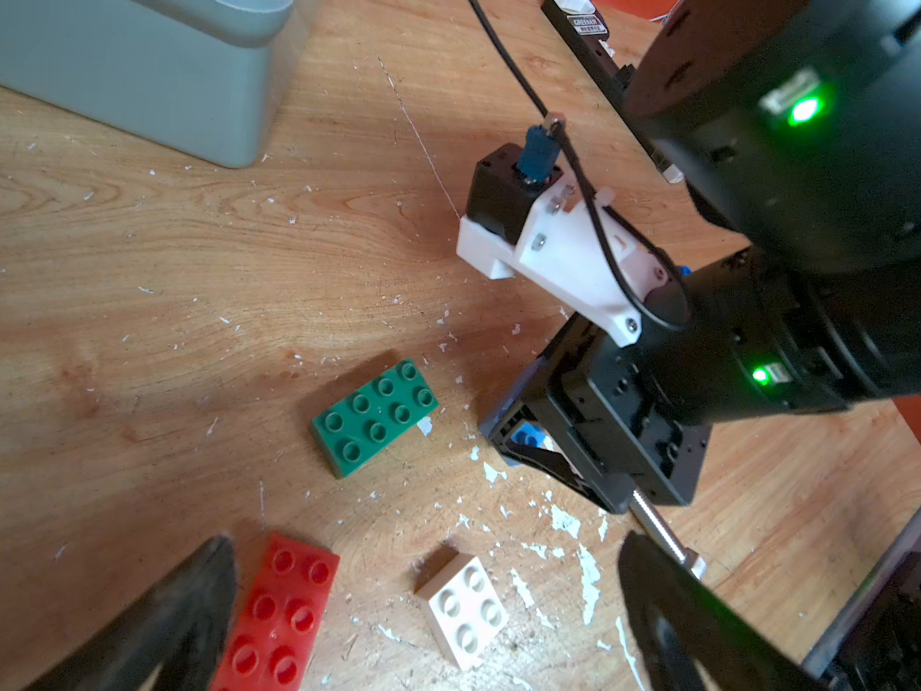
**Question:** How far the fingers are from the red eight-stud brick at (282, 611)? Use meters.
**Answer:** 0.103

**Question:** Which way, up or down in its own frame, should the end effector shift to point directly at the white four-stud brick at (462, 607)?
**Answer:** down

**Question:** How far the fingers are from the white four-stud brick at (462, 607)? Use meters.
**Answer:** 0.115

